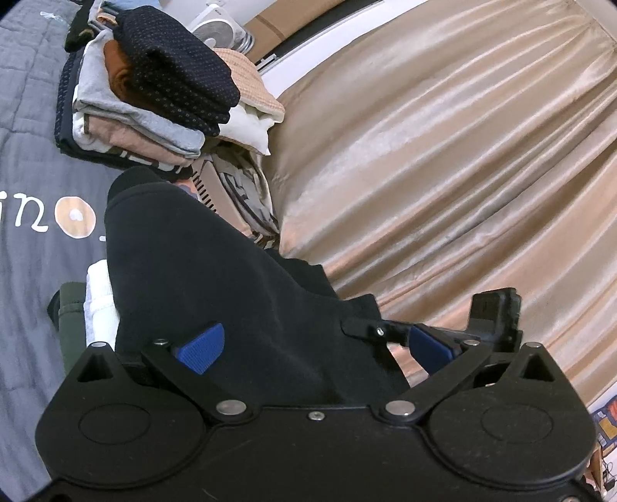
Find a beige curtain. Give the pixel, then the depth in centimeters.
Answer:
(463,155), 88.5 centimeters

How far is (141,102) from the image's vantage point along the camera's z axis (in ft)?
1.026

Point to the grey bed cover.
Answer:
(30, 161)

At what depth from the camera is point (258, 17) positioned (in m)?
1.092

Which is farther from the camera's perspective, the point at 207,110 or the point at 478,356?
the point at 207,110

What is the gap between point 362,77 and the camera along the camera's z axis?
1080mm

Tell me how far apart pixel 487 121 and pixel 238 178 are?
1043 mm

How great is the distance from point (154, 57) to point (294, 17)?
121.8 centimetres

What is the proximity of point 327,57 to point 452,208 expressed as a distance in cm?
97.2

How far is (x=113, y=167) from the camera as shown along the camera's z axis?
305mm

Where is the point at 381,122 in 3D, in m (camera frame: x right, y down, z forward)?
(0.257, -0.512, 1.017)

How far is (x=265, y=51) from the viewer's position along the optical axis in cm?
119.8

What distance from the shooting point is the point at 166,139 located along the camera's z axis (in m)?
0.382

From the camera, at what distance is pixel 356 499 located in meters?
0.033

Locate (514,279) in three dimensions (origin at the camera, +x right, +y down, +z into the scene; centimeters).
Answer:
(66.9, 8.5, 79.7)

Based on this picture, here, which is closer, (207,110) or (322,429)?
(322,429)

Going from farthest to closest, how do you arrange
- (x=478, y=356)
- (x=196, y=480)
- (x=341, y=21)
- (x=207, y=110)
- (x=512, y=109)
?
(x=341, y=21) > (x=512, y=109) > (x=207, y=110) > (x=478, y=356) > (x=196, y=480)

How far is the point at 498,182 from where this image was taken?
0.835 metres

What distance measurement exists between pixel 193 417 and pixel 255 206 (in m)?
1.138

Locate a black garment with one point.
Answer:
(216, 278)
